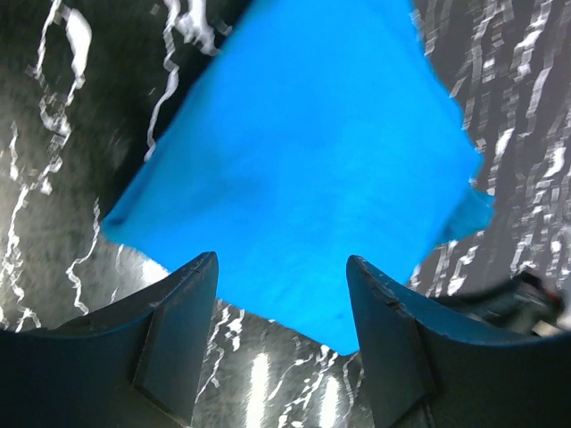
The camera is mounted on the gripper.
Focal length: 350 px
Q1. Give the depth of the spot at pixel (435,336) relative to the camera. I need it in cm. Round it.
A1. 6

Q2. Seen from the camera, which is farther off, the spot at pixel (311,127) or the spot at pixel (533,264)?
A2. spot at pixel (533,264)

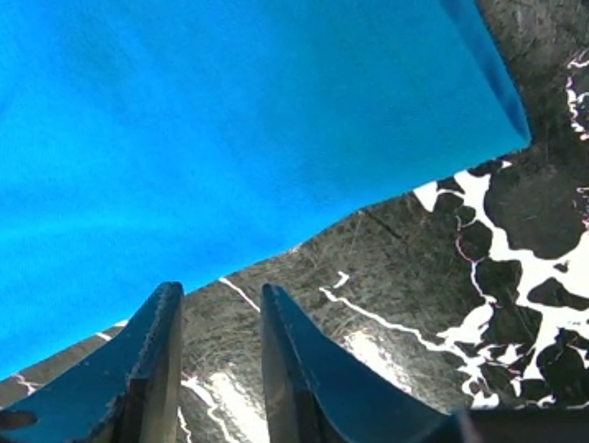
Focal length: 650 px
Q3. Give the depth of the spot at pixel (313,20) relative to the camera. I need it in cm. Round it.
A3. 15

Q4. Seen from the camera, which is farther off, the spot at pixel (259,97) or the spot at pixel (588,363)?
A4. spot at pixel (588,363)

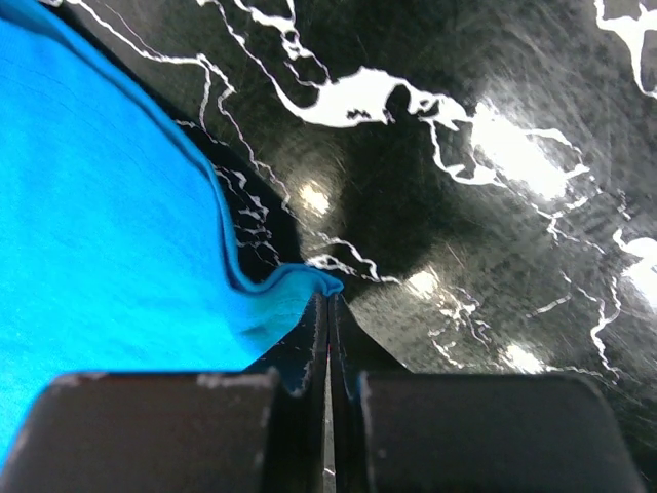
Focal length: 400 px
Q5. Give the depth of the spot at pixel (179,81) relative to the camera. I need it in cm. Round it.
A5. 12

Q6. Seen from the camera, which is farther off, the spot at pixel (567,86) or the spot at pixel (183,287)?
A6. spot at pixel (183,287)

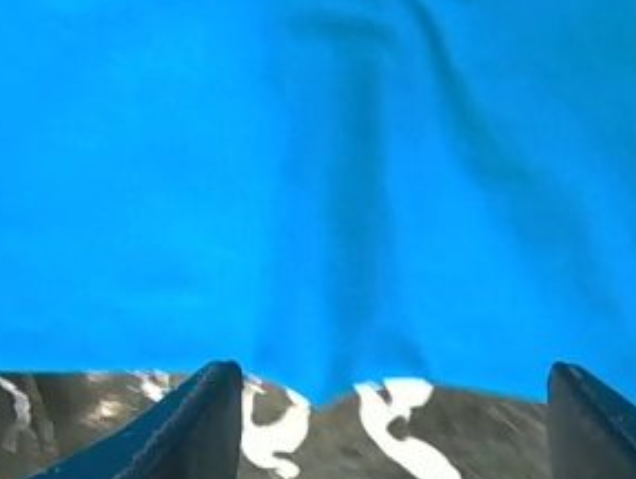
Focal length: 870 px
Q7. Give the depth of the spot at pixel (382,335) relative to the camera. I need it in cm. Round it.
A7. 23

